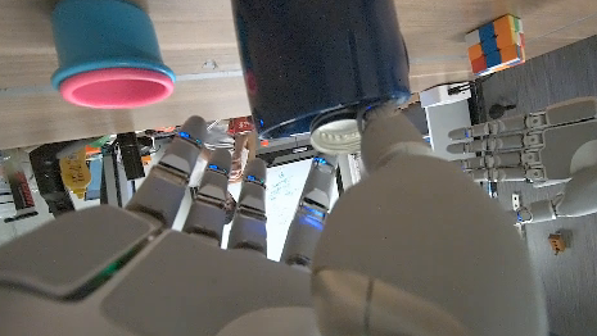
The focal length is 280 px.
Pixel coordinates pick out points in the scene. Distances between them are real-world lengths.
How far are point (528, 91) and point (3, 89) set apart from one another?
2.36m

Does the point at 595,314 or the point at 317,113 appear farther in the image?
the point at 595,314

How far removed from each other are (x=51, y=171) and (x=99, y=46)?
64.8 cm

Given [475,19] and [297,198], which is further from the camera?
[297,198]

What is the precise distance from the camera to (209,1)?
0.21 m

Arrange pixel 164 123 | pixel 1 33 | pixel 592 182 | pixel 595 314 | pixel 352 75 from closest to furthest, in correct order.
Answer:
1. pixel 352 75
2. pixel 1 33
3. pixel 592 182
4. pixel 164 123
5. pixel 595 314

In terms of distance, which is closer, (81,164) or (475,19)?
(475,19)

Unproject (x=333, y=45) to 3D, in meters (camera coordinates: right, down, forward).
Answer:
(0.014, -0.046, 0.119)

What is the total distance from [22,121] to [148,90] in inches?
10.46

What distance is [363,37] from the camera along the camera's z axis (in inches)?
4.74

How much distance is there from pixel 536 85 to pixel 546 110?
191.3 cm

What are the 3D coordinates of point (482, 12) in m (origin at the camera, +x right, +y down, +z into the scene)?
(0.224, -0.175, 0.353)

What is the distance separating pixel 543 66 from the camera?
172.4cm

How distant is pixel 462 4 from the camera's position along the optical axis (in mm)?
318

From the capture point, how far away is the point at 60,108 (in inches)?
13.84

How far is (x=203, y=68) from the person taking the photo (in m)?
0.33

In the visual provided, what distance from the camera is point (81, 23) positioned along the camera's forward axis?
0.17 meters

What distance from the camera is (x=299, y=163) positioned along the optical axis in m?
2.25

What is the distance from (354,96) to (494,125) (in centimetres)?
35.3

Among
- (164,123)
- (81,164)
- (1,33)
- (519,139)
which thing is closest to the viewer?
(1,33)

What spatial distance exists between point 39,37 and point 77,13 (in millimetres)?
66

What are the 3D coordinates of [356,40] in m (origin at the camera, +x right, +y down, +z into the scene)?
(0.024, -0.048, 0.120)

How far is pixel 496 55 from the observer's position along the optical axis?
39.6cm
